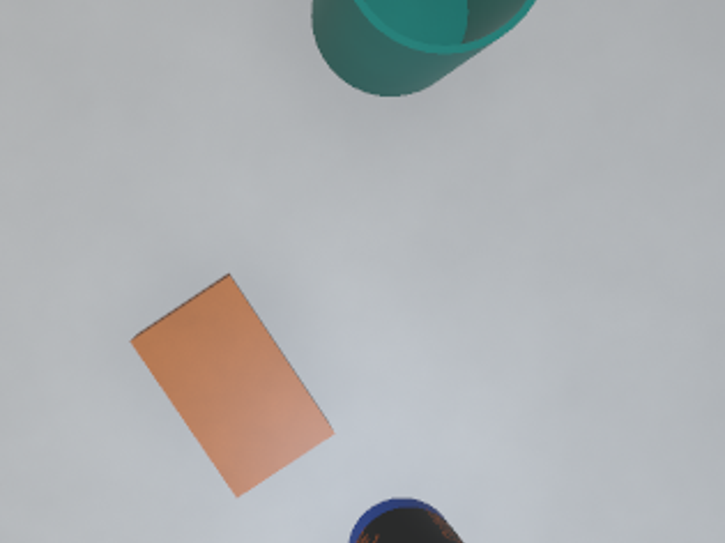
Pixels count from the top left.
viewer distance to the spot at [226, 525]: 16.7 inches
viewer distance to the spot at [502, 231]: 17.3 inches
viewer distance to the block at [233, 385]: 15.4 inches
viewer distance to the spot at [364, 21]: 12.9 inches
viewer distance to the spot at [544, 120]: 17.3 inches
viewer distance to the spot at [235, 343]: 15.4 inches
